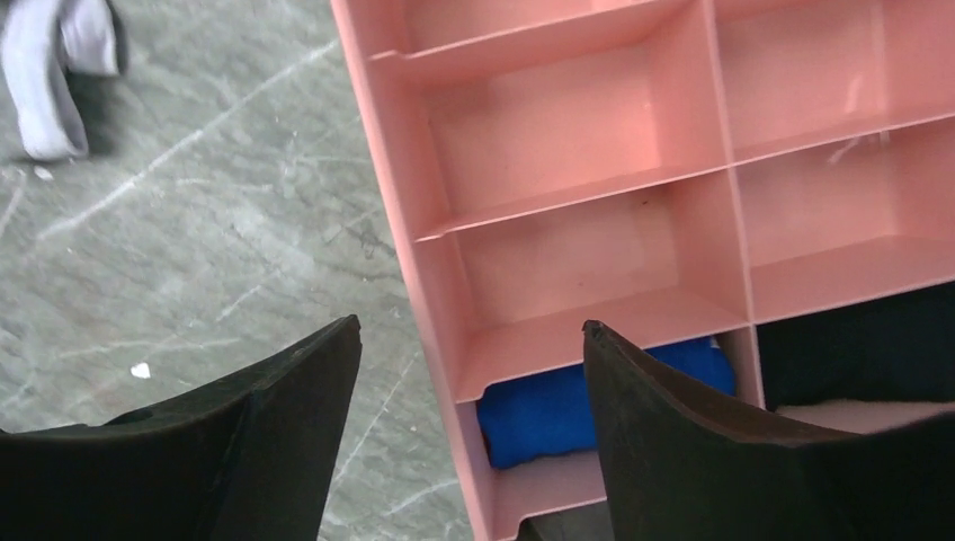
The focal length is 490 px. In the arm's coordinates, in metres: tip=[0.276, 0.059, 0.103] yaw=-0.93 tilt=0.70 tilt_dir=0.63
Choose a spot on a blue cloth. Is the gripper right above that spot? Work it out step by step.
Blue cloth: pixel (535, 419)
Spot straight below the gripper: (474, 271)
Gap right in the image ≈ 0.026 m
Gap up in the image ≈ -0.053 m
Image right, in the arm's axes = (cos(yaw), sin(yaw)) = (cos(-0.93), sin(-0.93)) = (0.598, -0.802)
Image up, in the arm's axes = (-sin(yaw), cos(yaw)) = (0.802, 0.598)
Move = gap right * image right + gap up * image up = 0.026 * (0.598, -0.802) + (-0.053) * (0.802, 0.598) = (-0.027, -0.053) m
Target = tip + move = (0.276, 0.059) + (-0.027, -0.053) = (0.249, 0.006) m
Distance to move = sqrt((-0.027)^2 + (-0.053)^2) = 0.059 m
Lined up (within 0.02 m)? 0.059 >= 0.02, so no
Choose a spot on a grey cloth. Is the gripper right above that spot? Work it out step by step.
Grey cloth: pixel (57, 40)
Spot straight below the gripper: (474, 271)
Gap right in the image ≈ -0.182 m
Gap up in the image ≈ 0.105 m
Image right, in the arm's axes = (cos(yaw), sin(yaw)) = (cos(-0.93), sin(-0.93)) = (0.598, -0.802)
Image up, in the arm's axes = (-sin(yaw), cos(yaw)) = (0.802, 0.598)
Move = gap right * image right + gap up * image up = -0.182 * (0.598, -0.802) + 0.105 * (0.802, 0.598) = (-0.025, 0.209) m
Target = tip + move = (0.276, 0.059) + (-0.025, 0.209) = (0.251, 0.268) m
Distance to move = sqrt((-0.025)^2 + 0.209^2) = 0.210 m
Lined up (within 0.02 m)? 0.210 >= 0.02, so no
